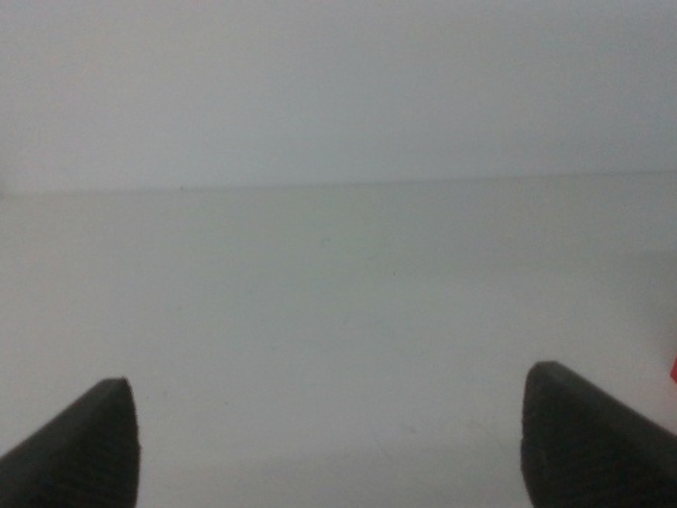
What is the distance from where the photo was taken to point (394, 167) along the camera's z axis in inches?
26.24

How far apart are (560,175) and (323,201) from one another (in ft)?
0.870

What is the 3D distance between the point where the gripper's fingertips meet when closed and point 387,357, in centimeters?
30.7

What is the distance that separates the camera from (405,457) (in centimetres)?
34.9

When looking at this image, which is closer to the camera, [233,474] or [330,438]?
[233,474]

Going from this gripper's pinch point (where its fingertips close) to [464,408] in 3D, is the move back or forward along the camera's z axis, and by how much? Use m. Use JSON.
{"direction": "forward", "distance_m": 0.264}

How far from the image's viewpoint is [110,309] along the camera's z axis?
0.460m

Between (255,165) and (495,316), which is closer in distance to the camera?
(495,316)

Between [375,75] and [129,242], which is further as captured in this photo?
[375,75]

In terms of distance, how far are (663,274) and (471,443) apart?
0.268m

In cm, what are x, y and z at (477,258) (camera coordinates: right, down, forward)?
(11.7, 0.4, 54.3)

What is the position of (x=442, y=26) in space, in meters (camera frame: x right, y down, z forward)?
(0.096, -0.212, 0.600)

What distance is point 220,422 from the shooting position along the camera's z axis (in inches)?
14.33

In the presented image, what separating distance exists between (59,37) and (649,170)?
2.009 feet

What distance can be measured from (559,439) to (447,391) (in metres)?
0.297

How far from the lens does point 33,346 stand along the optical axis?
420 millimetres

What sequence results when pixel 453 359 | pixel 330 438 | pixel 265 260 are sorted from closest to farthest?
pixel 330 438, pixel 453 359, pixel 265 260

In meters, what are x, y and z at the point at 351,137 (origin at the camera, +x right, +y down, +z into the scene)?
(0.013, -0.117, 0.643)

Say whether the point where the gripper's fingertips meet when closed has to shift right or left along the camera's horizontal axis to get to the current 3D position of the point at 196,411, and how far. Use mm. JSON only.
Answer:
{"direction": "left", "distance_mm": 82}

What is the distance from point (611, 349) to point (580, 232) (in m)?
0.179

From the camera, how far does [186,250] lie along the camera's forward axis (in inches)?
21.34

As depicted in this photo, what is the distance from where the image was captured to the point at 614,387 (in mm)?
399

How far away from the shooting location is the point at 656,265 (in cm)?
54.0

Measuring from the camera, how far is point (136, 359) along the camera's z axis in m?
0.411

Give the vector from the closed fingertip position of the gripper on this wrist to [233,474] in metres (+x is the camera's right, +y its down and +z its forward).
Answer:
(-0.054, 0.084, 0.213)

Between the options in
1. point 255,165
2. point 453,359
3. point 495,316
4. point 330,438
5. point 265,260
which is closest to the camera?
point 330,438

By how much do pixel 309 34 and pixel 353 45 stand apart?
42mm
